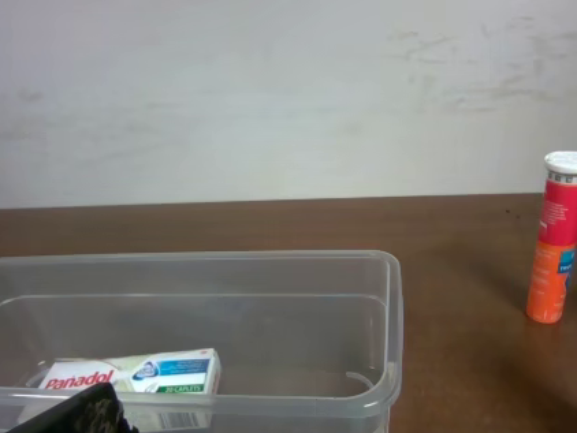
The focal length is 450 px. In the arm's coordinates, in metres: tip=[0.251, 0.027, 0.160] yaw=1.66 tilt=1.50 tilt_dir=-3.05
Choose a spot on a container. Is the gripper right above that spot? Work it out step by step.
Container: at (296, 313)
Spot straight below the gripper: below the image
Gap right in the image ≈ -0.037 m
Gap up in the image ≈ 0.190 m
Image right, in the arm's axes = (cos(yaw), sin(yaw)) = (cos(1.66), sin(1.66)) = (-0.089, 0.996)
Image up, in the arm's axes = (-sin(yaw), cos(yaw)) = (-0.996, -0.089)
Move = gap right × image right + gap up × image up = -0.037 × (-0.089, 0.996) + 0.190 × (-0.996, -0.089) = (-0.186, -0.054) m
New position = tip + move = (0.251, 0.027) + (-0.186, -0.054) = (0.065, -0.027) m
Distance to move = √((-0.186)² + (-0.054)²) = 0.194 m
Lined up (within 0.02 m)? 0.194 ≥ 0.02, so no
